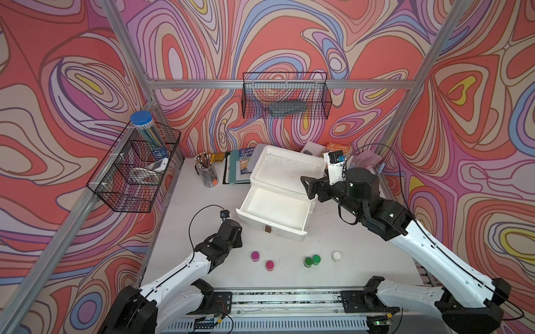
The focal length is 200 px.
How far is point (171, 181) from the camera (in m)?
1.104
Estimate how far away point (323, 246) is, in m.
0.885
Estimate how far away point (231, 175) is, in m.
1.106
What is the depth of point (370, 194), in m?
0.452
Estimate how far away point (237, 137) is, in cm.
116.6
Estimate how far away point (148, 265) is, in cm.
84.1
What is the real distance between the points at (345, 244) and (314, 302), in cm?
26.8
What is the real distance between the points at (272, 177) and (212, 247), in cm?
34.0
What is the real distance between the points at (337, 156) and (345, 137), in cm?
70.1
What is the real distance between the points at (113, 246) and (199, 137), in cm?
65.4
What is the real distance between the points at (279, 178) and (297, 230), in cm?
22.2
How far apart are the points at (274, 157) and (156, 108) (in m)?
0.604
